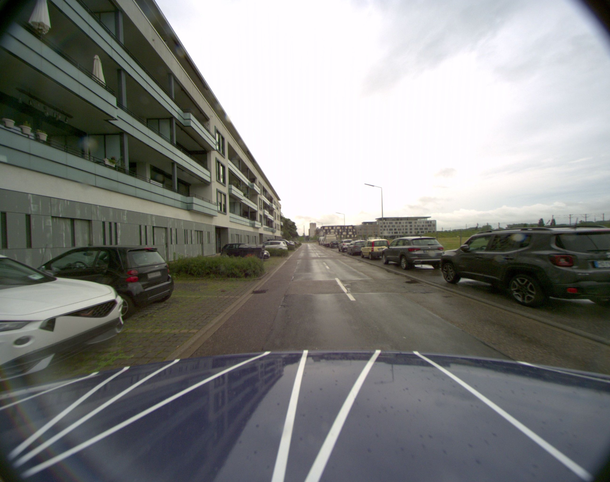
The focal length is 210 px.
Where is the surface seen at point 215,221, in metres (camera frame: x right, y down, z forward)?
(-9.92, -2.45, 23.52)

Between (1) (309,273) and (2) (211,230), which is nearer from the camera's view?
(1) (309,273)

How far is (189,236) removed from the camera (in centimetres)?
1822

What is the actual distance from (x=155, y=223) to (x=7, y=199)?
274 inches

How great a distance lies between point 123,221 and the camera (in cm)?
1175

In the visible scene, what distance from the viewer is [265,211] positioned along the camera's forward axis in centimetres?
4951

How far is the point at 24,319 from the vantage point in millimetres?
2418

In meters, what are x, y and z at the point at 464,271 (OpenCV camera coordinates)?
(4.71, 0.82, 6.37)

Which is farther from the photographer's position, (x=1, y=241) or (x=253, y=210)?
(x=253, y=210)

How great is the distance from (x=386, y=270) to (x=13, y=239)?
14908mm

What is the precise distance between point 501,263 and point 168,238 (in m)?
17.9

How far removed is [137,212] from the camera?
12704mm

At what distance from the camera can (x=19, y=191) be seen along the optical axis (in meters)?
7.49

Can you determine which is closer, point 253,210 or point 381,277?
point 381,277

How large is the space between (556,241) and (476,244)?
2.10 meters

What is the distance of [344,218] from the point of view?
189 feet

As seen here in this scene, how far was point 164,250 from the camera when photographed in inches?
601

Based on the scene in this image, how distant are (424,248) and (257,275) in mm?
7583

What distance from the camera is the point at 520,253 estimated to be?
479 centimetres

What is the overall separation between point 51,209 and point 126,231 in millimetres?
3495

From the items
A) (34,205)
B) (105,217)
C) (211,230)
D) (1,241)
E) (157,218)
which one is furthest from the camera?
(211,230)

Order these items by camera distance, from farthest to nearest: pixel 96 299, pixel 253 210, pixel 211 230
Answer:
pixel 253 210
pixel 211 230
pixel 96 299

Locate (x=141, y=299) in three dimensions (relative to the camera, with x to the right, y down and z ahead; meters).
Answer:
(-3.57, 1.20, 4.64)
